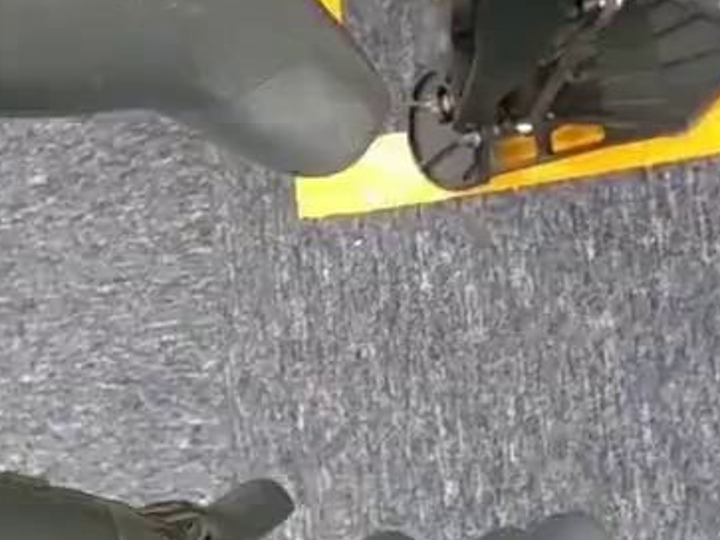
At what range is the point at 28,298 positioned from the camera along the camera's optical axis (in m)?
0.869

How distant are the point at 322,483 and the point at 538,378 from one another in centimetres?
20.5

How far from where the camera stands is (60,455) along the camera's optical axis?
0.843m

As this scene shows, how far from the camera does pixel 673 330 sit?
56.5 cm

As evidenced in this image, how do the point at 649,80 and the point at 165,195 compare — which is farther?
the point at 165,195

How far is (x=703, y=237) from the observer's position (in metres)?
0.558

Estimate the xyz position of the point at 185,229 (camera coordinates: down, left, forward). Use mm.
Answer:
(-35, 154, 770)

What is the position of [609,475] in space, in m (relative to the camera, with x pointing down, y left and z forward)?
(0.143, -0.173, 0.583)

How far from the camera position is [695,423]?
55.7 centimetres

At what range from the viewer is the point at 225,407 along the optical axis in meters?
0.744

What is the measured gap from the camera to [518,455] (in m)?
0.615

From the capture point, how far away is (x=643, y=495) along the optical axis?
57.1 cm

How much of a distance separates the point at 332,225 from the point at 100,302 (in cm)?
26.5

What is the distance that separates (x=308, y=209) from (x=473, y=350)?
181 mm

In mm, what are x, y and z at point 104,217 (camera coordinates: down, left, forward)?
(-49, 241, 820)

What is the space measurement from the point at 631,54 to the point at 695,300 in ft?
0.549

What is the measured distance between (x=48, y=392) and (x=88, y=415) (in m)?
0.058

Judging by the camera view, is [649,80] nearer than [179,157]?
Yes

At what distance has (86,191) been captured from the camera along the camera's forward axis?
83.2cm

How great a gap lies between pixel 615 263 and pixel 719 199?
0.255ft
